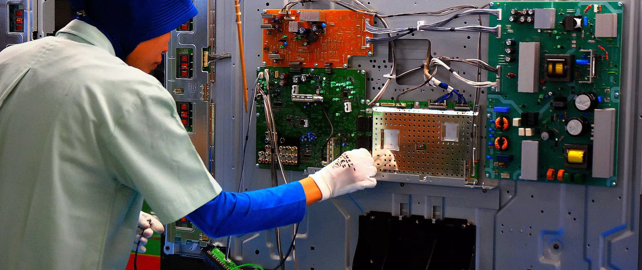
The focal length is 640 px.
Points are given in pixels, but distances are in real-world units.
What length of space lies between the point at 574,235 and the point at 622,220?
286 millimetres

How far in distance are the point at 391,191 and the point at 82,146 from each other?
2.54 m

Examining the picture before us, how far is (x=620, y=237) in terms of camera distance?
374 centimetres

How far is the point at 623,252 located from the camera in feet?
12.3

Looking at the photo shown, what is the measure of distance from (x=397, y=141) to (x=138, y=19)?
7.00 ft

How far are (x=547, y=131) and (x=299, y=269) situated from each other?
1910 millimetres

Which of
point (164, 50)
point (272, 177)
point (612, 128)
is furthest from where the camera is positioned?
point (272, 177)

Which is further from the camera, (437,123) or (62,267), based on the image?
(437,123)

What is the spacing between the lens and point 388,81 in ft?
13.3

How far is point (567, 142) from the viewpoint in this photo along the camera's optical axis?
3699 millimetres

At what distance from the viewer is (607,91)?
142 inches

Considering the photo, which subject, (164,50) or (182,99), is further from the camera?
(182,99)

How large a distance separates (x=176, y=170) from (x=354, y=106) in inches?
86.0

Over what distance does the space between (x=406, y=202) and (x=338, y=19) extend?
1259 mm

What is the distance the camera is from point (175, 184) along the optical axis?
6.84ft

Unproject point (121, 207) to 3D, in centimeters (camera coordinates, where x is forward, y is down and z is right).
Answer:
(212, 24, -65)

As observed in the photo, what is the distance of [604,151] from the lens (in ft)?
11.8

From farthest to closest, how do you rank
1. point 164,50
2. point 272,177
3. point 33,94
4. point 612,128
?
point 272,177, point 612,128, point 164,50, point 33,94

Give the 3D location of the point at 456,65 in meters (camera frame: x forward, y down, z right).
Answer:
(3.95, -0.43, 0.83)

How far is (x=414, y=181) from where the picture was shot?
4020mm

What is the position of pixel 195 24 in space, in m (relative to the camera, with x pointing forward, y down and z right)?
(4.50, -0.77, -0.87)

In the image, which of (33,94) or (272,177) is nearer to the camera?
(33,94)

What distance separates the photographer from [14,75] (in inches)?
79.9
